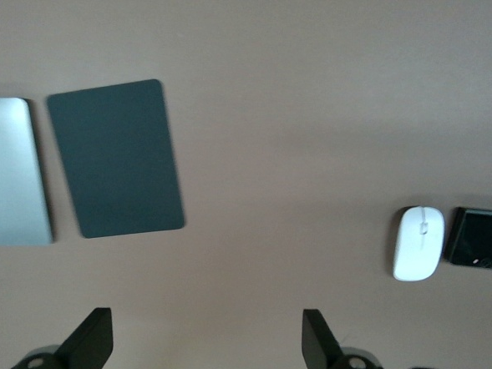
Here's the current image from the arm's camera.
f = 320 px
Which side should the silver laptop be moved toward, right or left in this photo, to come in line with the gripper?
right
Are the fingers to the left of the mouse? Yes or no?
Yes.
